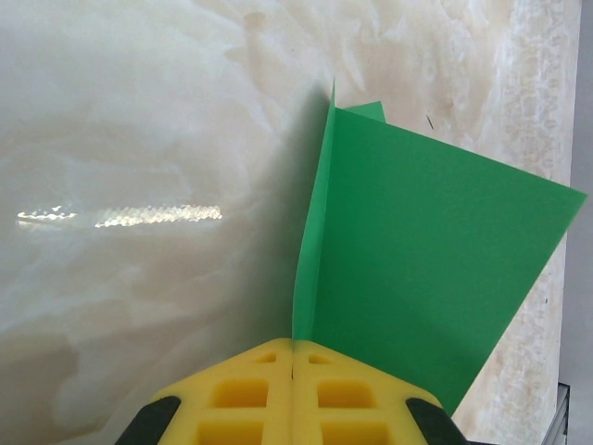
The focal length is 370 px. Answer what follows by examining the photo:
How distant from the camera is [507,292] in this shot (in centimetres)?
8.7

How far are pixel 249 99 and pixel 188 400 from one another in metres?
0.08

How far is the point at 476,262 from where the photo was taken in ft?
0.29

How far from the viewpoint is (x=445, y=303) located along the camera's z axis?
9.3cm

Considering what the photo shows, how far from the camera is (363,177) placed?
0.350ft

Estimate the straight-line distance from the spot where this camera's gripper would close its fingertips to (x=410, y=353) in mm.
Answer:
32

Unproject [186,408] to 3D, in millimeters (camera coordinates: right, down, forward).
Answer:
(-17, 31, 61)

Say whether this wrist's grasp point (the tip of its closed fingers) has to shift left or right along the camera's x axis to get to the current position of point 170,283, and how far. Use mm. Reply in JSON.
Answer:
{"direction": "left", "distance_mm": 31}

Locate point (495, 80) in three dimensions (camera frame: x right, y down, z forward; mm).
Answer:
(140, -99, 246)

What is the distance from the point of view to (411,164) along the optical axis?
0.324 ft

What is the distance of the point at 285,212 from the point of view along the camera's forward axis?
0.383 feet

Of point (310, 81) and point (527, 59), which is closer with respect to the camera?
point (310, 81)

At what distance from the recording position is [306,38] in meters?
0.12

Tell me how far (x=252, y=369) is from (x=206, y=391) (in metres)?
0.01

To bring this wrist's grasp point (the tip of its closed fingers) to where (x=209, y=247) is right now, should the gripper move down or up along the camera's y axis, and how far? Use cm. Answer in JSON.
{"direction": "up", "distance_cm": 2.8}

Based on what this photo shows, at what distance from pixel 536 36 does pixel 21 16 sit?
37.9 centimetres

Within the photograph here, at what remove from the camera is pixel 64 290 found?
0.245ft

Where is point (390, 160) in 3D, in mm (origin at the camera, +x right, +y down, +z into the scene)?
(28, -18, 102)

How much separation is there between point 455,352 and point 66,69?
109 mm

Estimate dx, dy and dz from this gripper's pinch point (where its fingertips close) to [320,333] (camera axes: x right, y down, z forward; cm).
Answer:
(0.8, 0.0, 2.1)

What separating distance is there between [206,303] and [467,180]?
0.246 ft

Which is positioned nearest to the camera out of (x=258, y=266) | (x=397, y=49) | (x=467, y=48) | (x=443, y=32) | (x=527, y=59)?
(x=258, y=266)

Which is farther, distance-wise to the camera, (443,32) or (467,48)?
(467,48)

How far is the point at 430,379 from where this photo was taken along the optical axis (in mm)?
96

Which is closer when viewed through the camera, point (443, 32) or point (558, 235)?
point (558, 235)

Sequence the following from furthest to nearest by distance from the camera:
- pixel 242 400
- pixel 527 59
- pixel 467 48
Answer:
pixel 527 59
pixel 467 48
pixel 242 400

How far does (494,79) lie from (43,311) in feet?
0.92
